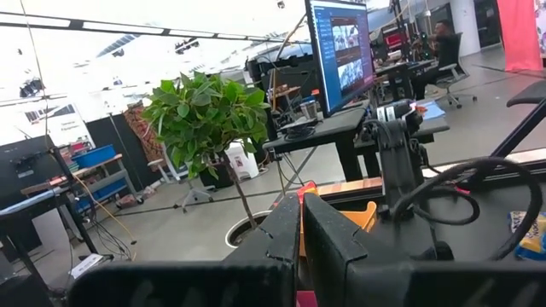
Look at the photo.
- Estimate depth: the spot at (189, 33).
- 4866 mm
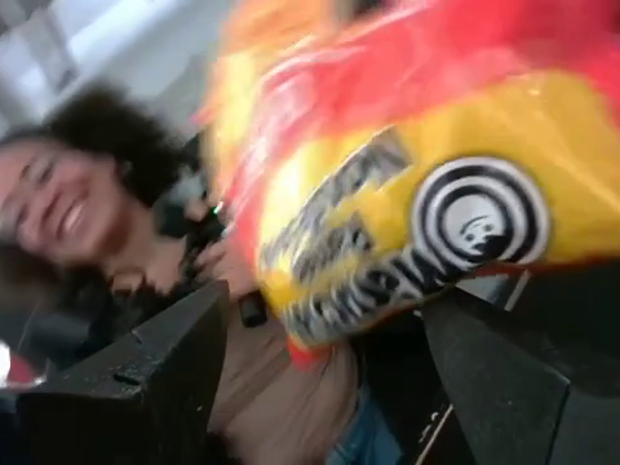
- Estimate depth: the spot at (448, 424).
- 355 mm
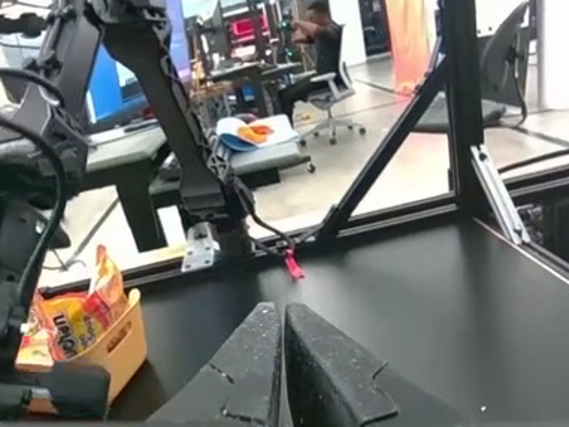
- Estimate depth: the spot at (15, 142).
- 344 mm
